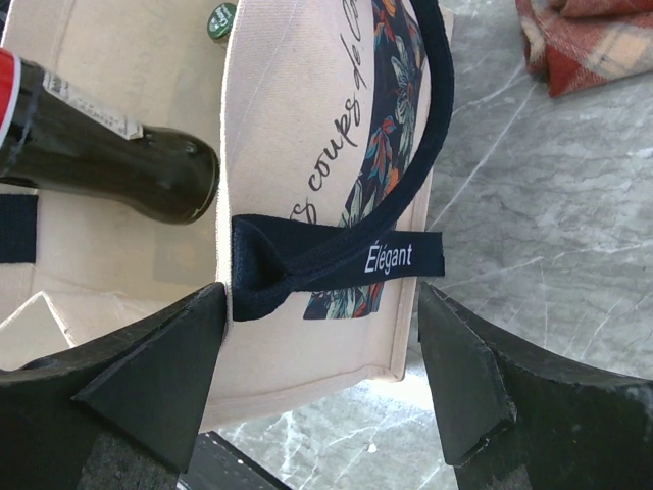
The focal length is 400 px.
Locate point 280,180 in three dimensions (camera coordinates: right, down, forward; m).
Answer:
(-0.021, -0.024, 0.153)

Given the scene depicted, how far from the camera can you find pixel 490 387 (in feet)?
0.259

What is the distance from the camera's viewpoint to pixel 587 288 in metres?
0.283

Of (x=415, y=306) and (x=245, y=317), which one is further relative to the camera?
(x=415, y=306)

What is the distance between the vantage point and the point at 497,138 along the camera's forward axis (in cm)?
33.3

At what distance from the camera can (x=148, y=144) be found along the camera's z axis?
22.6 centimetres

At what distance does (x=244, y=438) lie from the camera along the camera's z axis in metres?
0.408

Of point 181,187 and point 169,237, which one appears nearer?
point 181,187

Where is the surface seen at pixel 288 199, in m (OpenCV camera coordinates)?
(-0.018, -0.017, 0.157)

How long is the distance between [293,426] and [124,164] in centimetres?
28.4

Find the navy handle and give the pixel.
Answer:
(429, 123)

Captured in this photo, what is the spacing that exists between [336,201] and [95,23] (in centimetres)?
21.2

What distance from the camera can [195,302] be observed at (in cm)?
11.9

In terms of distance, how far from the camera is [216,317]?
13.6 cm

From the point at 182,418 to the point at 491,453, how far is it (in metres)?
0.078

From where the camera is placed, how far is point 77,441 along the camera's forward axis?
6.5cm

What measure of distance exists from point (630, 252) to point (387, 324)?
0.179m

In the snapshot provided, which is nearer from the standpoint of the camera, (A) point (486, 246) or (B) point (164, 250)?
(B) point (164, 250)
